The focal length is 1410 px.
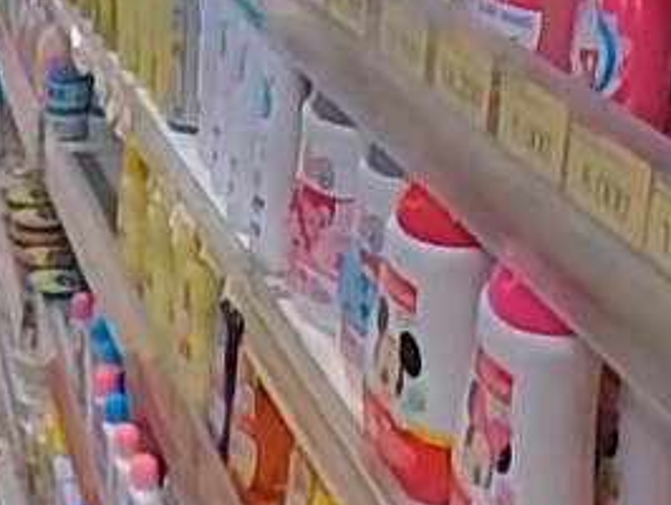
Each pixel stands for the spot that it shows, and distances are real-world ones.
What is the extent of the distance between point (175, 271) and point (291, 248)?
1.055ft

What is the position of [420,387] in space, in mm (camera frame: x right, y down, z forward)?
(39, 62, 655)

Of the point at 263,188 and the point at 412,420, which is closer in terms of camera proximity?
the point at 412,420

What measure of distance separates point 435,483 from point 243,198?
0.32 metres

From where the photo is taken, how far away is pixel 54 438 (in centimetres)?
184.2

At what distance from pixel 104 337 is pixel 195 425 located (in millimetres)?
313

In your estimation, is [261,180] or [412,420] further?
[261,180]

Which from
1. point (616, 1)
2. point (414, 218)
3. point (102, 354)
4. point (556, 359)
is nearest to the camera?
point (616, 1)

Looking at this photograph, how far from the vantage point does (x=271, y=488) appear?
40.09 inches

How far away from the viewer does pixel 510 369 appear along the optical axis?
565mm

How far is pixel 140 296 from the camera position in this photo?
1290 mm

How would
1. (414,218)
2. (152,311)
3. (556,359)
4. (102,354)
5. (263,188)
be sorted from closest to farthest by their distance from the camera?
(556,359) → (414,218) → (263,188) → (152,311) → (102,354)

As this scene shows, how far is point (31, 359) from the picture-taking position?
2010 mm

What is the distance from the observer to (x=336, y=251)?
2.647 feet

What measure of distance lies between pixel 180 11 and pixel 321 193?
0.34 m

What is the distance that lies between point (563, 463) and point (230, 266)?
1.219 ft

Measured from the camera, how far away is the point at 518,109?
50.4cm

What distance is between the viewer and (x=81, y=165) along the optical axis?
172.8 cm

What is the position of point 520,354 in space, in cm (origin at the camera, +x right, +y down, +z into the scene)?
(7.4, 4.1, 56.2)

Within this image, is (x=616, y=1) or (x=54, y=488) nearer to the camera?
(x=616, y=1)

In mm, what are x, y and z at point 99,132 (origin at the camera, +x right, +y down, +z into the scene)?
(-274, -140, 1655)

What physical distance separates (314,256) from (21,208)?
1171mm

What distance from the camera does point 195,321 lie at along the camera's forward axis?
110.4 cm
